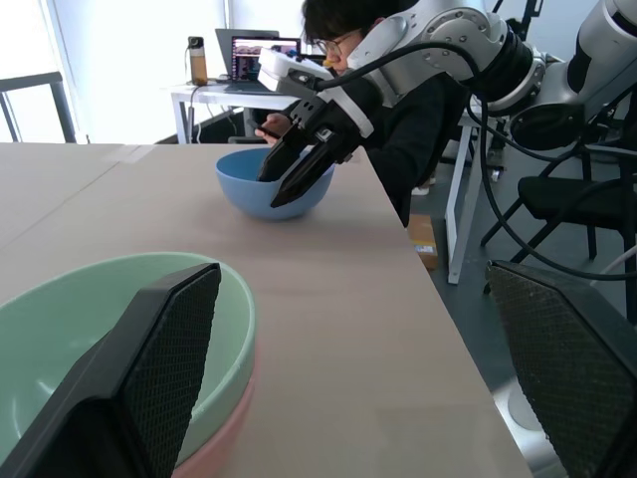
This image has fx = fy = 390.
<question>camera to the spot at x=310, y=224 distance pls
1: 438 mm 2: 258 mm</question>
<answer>1</answer>
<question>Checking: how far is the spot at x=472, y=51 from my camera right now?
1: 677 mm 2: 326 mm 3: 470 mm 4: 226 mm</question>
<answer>2</answer>
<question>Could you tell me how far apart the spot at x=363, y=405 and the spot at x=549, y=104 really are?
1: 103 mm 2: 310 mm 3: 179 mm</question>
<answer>2</answer>
